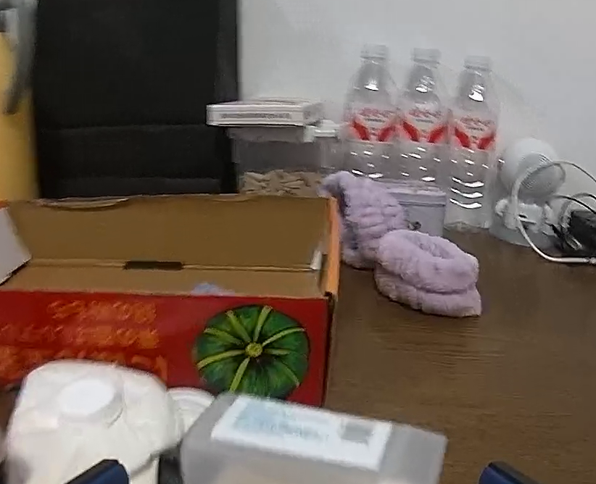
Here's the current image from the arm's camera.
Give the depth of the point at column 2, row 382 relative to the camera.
0.287 m
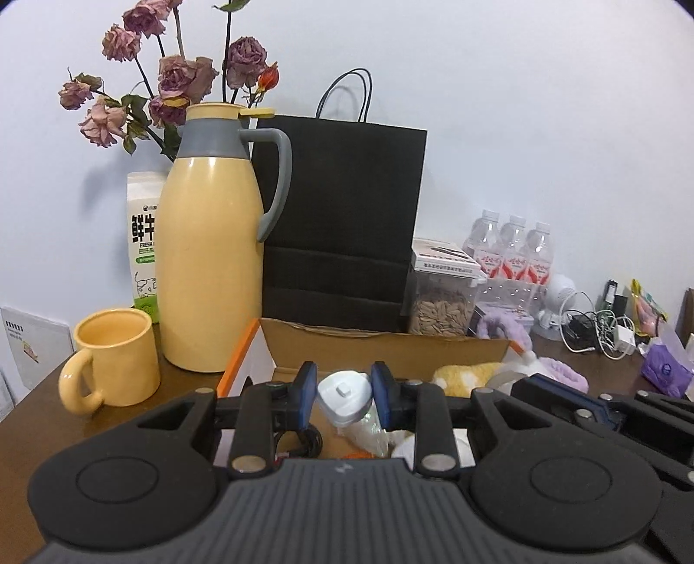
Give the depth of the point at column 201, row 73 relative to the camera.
0.312 m
